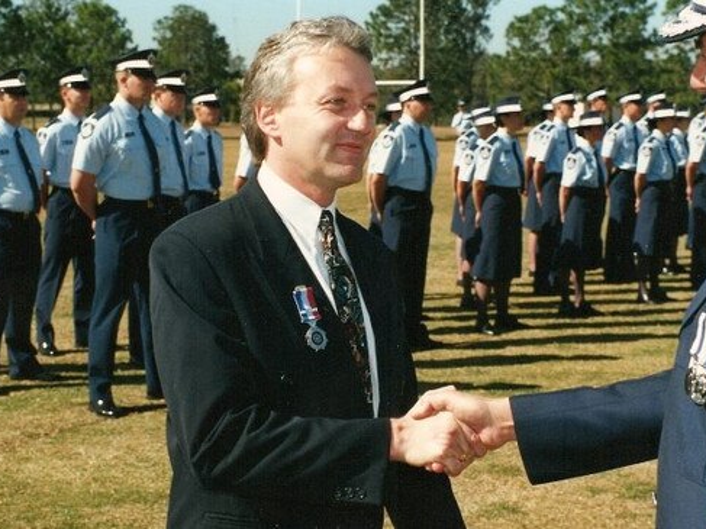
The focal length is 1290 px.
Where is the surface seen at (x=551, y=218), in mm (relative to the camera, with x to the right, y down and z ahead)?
(2120, -495, 13773)

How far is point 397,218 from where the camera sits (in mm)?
10710

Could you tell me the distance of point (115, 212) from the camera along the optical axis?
8.18 m

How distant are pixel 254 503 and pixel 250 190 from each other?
2.13ft

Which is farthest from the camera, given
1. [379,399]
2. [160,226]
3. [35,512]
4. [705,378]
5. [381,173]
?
[381,173]

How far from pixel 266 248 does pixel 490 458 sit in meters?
4.64

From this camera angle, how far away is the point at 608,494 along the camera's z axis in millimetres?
6323

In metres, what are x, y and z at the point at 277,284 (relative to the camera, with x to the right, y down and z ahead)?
(-0.14, 0.04, 2.45)

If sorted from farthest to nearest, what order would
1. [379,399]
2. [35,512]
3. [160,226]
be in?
1. [160,226]
2. [35,512]
3. [379,399]

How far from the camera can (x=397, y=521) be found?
2697 millimetres

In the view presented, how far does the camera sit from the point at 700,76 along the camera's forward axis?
7.64 feet

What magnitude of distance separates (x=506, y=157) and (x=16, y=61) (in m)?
66.1

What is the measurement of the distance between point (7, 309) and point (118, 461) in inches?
96.7

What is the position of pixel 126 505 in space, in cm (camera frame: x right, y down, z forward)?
(-106, 113, 607)

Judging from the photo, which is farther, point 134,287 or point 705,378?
point 134,287

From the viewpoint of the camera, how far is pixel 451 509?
2712 millimetres

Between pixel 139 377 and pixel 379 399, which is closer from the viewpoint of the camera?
pixel 379 399

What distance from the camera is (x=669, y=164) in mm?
13495

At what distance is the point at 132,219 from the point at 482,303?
3997 mm

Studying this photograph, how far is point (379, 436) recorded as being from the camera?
237cm

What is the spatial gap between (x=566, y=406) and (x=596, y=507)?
3.39 meters

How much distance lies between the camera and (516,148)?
11.6 meters

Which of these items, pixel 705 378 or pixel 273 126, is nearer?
pixel 705 378
